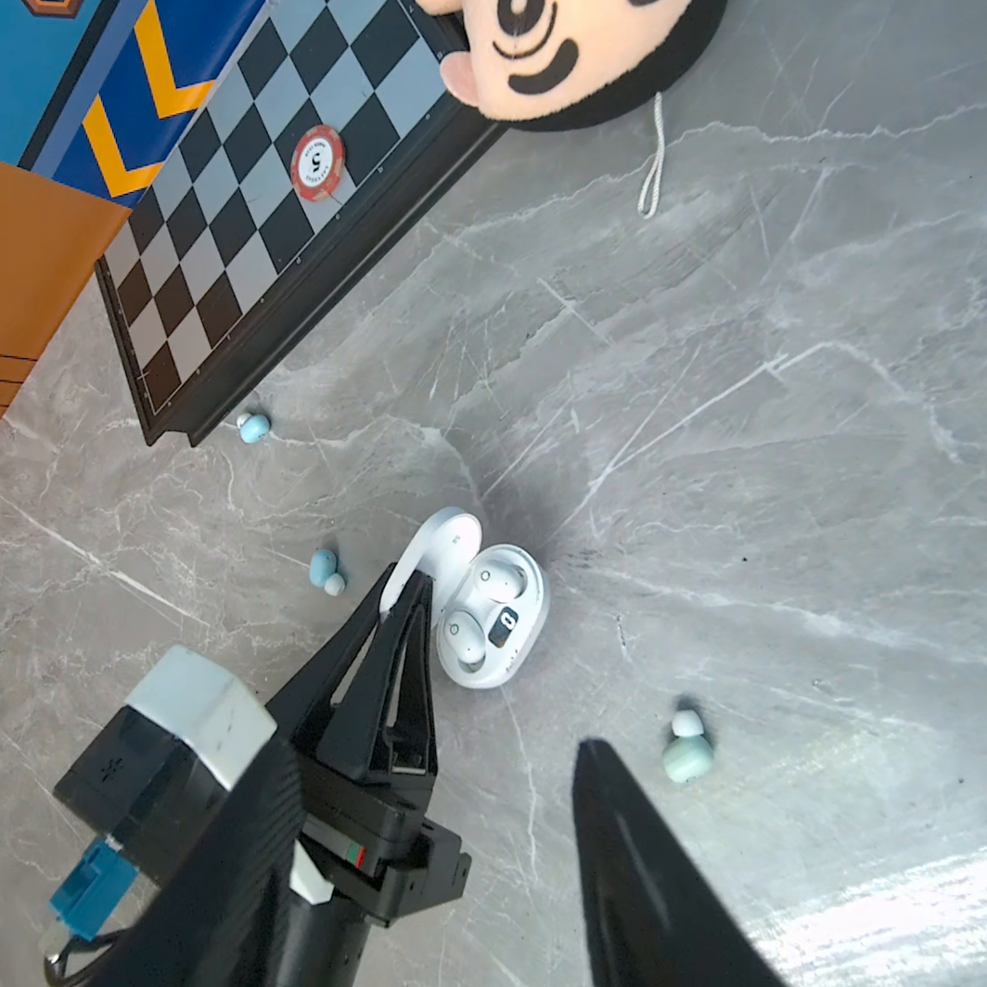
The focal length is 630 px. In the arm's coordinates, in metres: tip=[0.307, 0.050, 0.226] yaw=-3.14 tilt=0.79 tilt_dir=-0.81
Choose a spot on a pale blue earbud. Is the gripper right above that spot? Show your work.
Pale blue earbud: pixel (253, 427)
Where the gripper would land: (710, 572)
Offset right in the image ≈ -0.280 m
Offset up in the image ≈ 0.068 m
Image right, in the arm's axes = (cos(yaw), sin(yaw)) = (cos(-3.14), sin(-3.14)) = (-1.000, -0.002)
Image up, in the arm's axes = (-sin(yaw), cos(yaw)) = (0.002, -1.000)
Move = offset right * image right + offset up * image up = -0.280 * (-1.000, -0.002) + 0.068 * (0.002, -1.000) = (0.280, -0.067) m
Target = tip + move = (0.307, 0.050) + (0.280, -0.067) = (0.587, -0.017) m
Length of the move = sqrt(0.280^2 + (-0.067)^2) = 0.288 m
Lined up (within 0.02 m)? 0.288 >= 0.02, so no
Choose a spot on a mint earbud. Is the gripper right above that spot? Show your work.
Mint earbud: pixel (687, 749)
Where the gripper would land: (710, 572)
Offset right in the image ≈ -0.008 m
Offset up in the image ≈ -0.067 m
Image right, in the arm's axes = (cos(yaw), sin(yaw)) = (cos(-3.14), sin(-3.14)) = (-1.000, -0.002)
Image up, in the arm's axes = (-sin(yaw), cos(yaw)) = (0.002, -1.000)
Move = offset right * image right + offset up * image up = -0.008 * (-1.000, -0.002) + (-0.067) * (0.002, -1.000) = (0.008, 0.067) m
Target = tip + move = (0.307, 0.050) + (0.008, 0.067) = (0.315, 0.117) m
Length of the move = sqrt(0.008^2 + 0.067^2) = 0.067 m
Lined up (within 0.02 m)? 0.067 >= 0.02, so no
